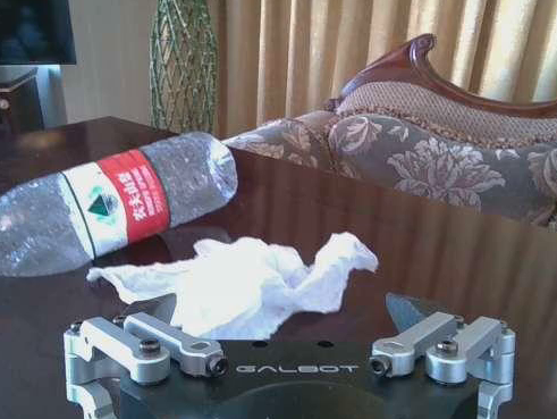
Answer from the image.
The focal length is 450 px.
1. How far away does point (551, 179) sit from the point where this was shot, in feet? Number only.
3.9
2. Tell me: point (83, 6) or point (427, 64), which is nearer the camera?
point (427, 64)
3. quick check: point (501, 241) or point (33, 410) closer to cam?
point (33, 410)
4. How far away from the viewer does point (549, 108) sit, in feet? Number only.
4.4
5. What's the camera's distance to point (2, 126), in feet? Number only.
6.6
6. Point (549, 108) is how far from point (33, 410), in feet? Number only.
5.0
